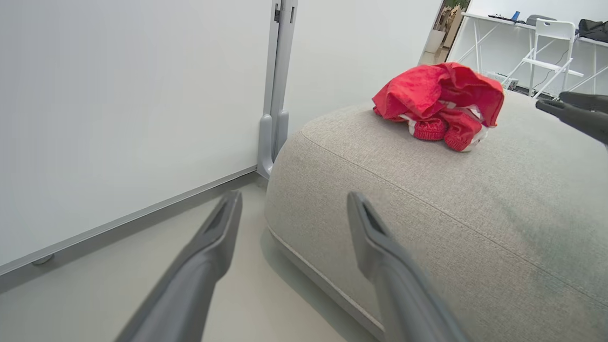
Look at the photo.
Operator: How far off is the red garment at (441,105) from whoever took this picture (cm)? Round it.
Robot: The camera is 39 cm from the red garment at (441,105).
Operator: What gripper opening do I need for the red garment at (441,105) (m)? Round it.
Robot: Something like 0.11 m.
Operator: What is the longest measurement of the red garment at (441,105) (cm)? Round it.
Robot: close to 16 cm
